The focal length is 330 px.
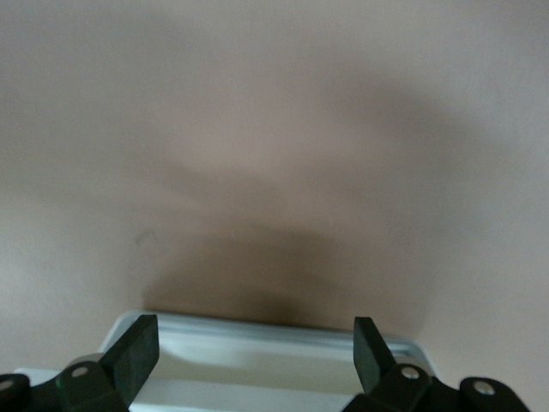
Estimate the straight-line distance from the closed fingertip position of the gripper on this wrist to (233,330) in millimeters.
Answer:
156

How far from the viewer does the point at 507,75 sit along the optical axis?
218mm

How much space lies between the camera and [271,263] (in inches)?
11.19

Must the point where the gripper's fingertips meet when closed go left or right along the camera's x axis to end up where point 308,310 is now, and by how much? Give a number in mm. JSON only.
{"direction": "right", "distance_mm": 39}

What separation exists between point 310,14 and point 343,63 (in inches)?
1.45

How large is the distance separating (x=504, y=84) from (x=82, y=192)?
0.32 metres

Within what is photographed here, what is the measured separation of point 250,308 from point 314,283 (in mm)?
65

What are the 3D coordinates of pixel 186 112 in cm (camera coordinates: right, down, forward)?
(-6.4, -6.8, 23.3)

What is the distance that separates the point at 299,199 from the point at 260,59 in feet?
0.34

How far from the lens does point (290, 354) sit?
0.31 m

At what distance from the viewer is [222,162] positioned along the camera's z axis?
0.25 m

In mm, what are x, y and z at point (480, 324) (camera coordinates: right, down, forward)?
(191, 107, 309)

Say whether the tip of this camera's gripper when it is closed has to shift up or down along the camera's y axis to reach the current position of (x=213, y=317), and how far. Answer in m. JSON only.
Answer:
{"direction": "down", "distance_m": 0.039}

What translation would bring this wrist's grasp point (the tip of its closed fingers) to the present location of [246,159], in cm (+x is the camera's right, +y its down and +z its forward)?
(-1.2, -10.0, 8.2)

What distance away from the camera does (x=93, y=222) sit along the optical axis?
0.27m

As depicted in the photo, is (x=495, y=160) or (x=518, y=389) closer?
(x=495, y=160)

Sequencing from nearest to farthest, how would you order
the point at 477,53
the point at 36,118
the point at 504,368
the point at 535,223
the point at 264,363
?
the point at 477,53 < the point at 36,118 < the point at 535,223 < the point at 264,363 < the point at 504,368

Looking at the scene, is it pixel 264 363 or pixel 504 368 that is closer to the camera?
pixel 264 363

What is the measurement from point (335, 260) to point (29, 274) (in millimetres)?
272

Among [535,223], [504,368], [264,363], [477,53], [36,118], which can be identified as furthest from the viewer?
[504,368]

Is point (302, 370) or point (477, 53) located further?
point (302, 370)

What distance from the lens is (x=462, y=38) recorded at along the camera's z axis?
0.688 ft

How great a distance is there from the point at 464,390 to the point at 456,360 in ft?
0.92

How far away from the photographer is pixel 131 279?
295mm

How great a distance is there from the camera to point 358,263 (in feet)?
0.93

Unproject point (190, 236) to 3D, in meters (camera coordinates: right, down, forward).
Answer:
(-0.071, 0.022, 0.275)

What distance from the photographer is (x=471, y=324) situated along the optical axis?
1.013 ft
